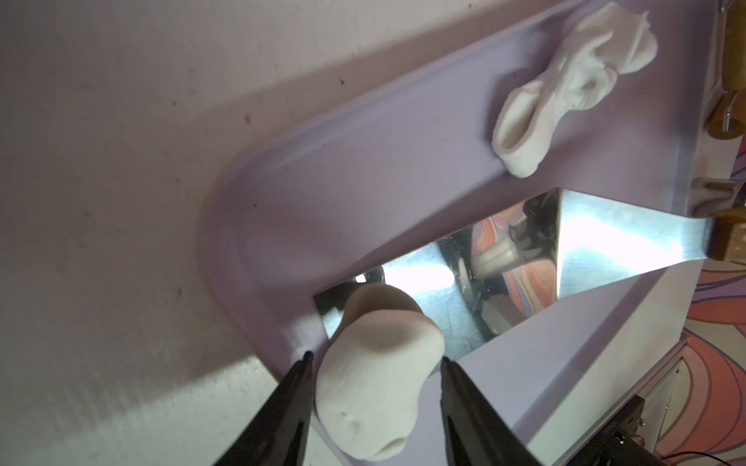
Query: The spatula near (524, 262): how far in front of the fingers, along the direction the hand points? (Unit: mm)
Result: around 52 mm
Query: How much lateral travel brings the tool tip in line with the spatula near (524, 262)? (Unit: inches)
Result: 3.1 in to the right
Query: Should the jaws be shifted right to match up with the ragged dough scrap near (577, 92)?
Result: yes
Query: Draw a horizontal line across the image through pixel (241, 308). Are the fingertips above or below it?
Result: below
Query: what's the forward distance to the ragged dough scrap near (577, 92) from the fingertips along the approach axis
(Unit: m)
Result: around 0.078 m
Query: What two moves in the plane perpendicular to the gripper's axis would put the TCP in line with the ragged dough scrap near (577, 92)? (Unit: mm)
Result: 98 mm to the right; 87 mm up
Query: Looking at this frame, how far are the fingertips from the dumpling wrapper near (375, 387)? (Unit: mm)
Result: around 6 mm
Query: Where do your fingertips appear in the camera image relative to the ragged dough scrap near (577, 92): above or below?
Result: below
